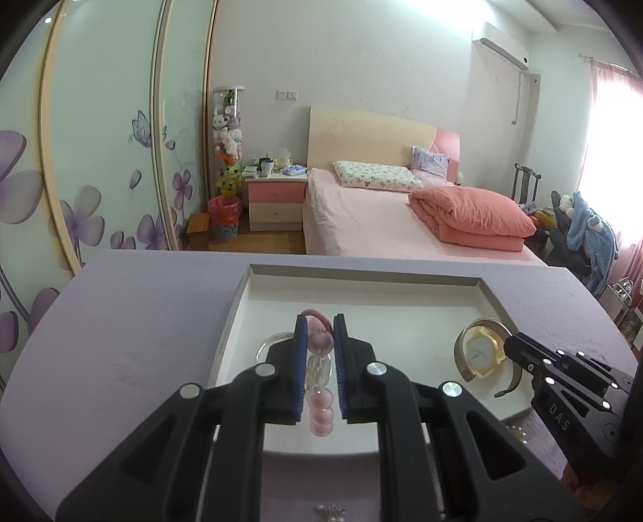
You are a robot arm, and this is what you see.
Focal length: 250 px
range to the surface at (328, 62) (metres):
1.55
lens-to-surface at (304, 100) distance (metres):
1.73
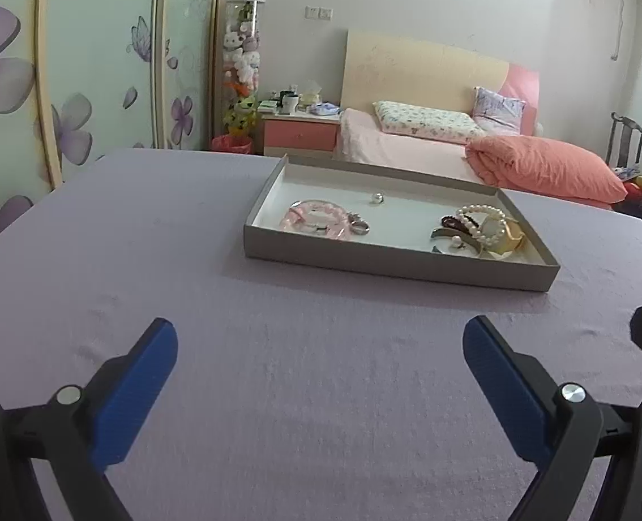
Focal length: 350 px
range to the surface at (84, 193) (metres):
0.40
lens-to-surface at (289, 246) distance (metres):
0.32
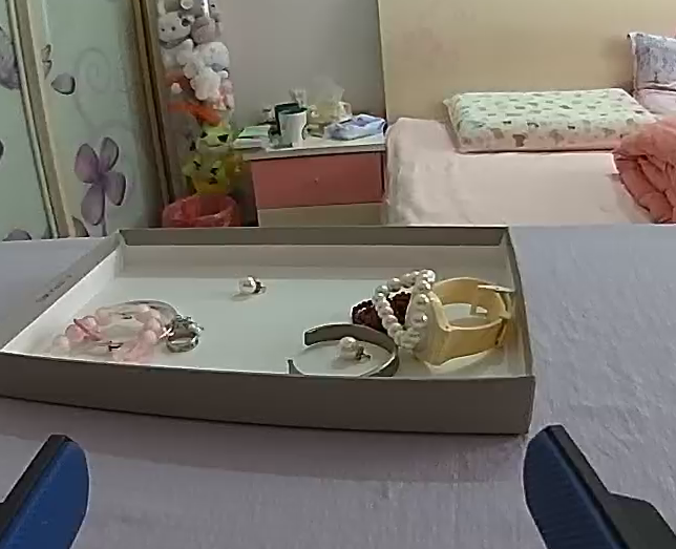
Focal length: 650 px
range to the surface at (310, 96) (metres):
2.36
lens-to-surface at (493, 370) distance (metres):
0.36
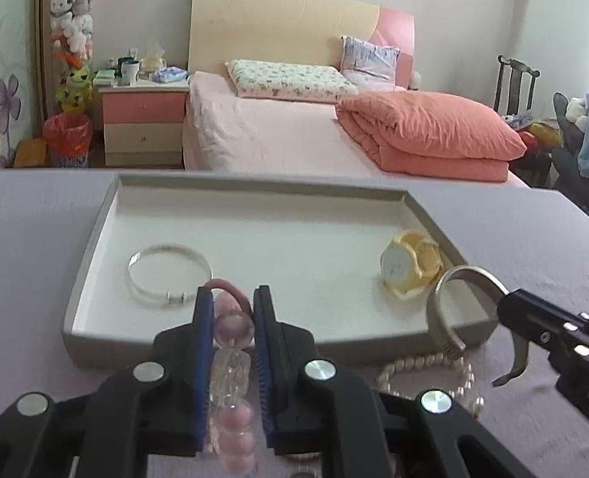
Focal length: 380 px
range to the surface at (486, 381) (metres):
0.27
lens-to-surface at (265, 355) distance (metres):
0.08
